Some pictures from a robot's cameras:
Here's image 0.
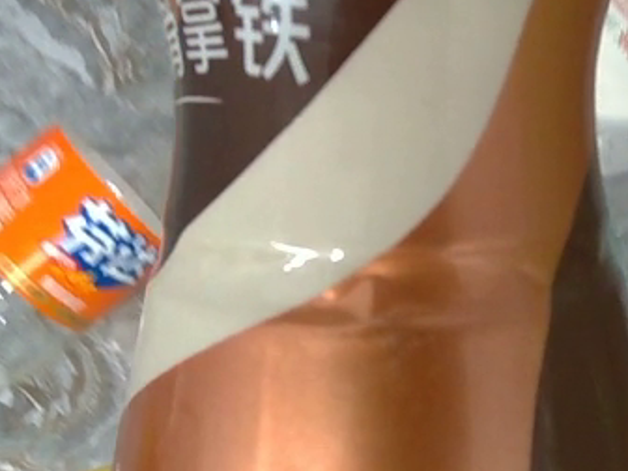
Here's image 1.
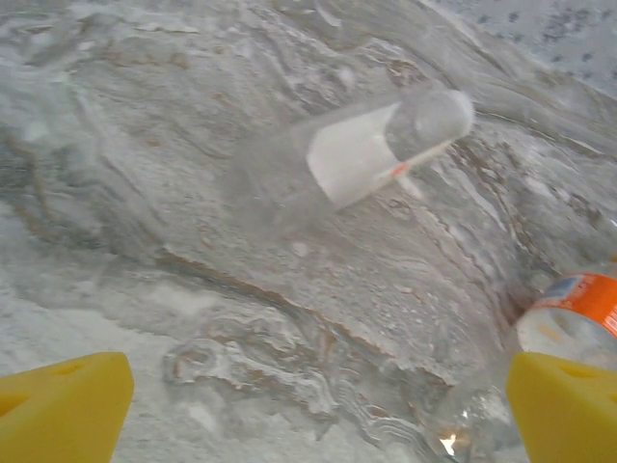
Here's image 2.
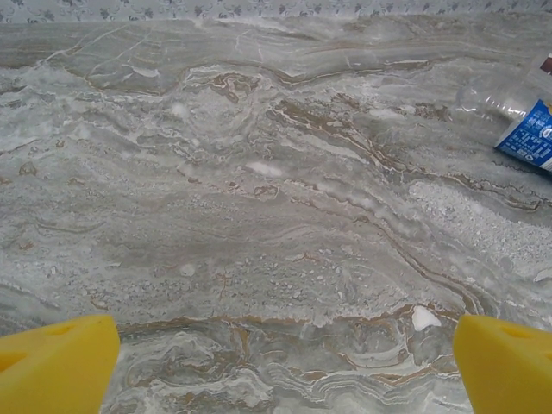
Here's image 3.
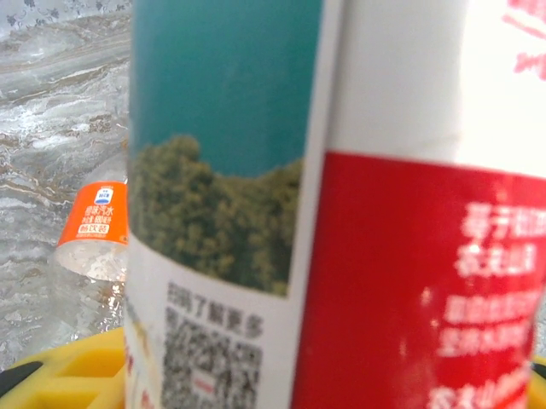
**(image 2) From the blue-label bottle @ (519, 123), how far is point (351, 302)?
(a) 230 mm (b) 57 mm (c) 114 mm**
a

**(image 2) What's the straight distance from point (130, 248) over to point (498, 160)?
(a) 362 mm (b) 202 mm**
a

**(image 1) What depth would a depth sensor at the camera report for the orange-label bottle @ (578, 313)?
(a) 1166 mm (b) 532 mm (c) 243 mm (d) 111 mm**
c

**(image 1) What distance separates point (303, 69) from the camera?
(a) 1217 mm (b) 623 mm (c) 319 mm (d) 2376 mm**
c

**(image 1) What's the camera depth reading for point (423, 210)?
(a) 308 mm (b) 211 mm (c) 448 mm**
a

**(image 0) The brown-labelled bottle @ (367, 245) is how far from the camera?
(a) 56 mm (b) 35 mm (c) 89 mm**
a

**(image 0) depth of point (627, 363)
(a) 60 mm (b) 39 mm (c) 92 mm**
a

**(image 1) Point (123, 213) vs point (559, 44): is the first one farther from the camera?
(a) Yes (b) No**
b

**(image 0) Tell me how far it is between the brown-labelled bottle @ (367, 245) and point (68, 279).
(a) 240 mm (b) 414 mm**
a

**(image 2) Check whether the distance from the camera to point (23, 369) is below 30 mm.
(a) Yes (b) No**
b

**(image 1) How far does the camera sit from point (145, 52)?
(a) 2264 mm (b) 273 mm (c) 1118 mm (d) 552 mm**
b

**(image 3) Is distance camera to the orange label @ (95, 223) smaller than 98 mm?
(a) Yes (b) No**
b

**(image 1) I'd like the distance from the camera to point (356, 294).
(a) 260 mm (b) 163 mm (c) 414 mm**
a

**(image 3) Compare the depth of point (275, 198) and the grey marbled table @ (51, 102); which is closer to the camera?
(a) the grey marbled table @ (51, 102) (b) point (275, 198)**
b

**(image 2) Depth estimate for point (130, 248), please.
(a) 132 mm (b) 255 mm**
b

